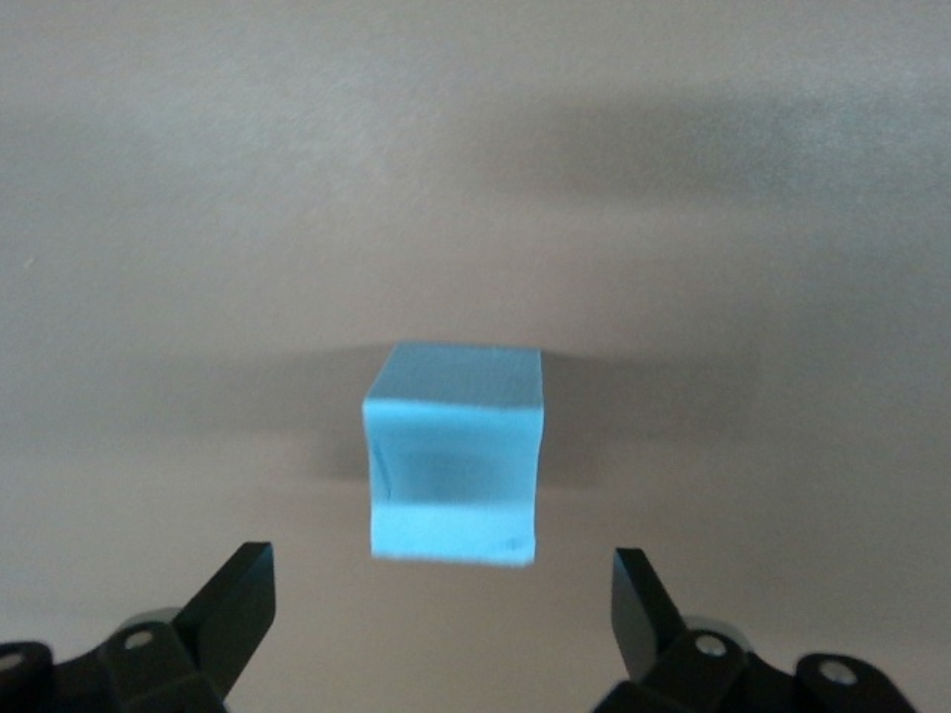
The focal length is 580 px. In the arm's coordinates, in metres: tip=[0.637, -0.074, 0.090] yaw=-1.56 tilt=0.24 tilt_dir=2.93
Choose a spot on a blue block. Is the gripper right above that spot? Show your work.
Blue block: at (452, 453)
Spot straight below the gripper: (453, 524)
Gap right in the image ≈ 0.000 m
Gap up in the image ≈ 0.026 m
Image right, in the arm's axes = (cos(yaw), sin(yaw)) = (cos(-1.56), sin(-1.56)) = (0.011, -1.000)
Image up, in the arm's axes = (-sin(yaw), cos(yaw)) = (1.000, 0.011)
Move = gap right × image right + gap up × image up = 0.000 × (0.011, -1.000) + 0.026 × (1.000, 0.011) = (0.026, 0.000) m
Target = tip + move = (0.637, -0.074) + (0.026, 0.000) = (0.663, -0.074) m
Length of the move = √(0.026² + 0.000²) = 0.026 m
Lined up (within 0.02 m)? 0.026 ≥ 0.02, so no
